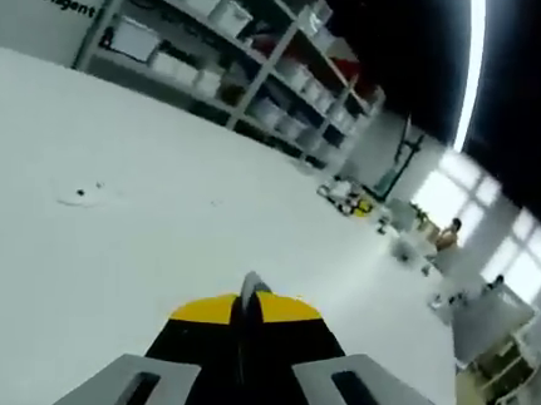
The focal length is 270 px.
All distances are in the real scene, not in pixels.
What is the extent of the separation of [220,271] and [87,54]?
1.805 meters

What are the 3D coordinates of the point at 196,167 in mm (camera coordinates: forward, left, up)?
(536, 153, 72)

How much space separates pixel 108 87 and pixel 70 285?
68.5cm

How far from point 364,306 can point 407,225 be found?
101.58 inches

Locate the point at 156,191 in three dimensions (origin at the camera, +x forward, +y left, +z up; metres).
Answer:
(0.362, 0.165, 0.014)

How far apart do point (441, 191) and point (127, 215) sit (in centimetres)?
603.0

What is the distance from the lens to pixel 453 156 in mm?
4795

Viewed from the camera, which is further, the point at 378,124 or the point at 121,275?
the point at 378,124

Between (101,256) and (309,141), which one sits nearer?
(101,256)

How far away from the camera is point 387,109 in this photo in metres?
5.426

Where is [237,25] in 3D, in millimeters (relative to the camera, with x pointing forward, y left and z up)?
(1796, 232, 1416)

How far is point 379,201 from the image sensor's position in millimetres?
2031

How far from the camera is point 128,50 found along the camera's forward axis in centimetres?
159.9

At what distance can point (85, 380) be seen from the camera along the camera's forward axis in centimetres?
11.2

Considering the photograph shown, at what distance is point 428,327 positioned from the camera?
0.552m

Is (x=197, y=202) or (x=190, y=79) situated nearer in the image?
(x=197, y=202)

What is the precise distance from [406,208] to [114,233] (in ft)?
10.185

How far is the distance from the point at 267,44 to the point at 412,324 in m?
3.117

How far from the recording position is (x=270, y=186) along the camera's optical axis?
75.4cm

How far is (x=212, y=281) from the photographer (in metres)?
0.286

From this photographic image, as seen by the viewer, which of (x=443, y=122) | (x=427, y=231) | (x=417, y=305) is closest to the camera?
(x=417, y=305)

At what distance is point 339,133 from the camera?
4.693 metres

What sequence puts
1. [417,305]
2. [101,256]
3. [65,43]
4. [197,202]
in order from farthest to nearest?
[65,43] → [417,305] → [197,202] → [101,256]
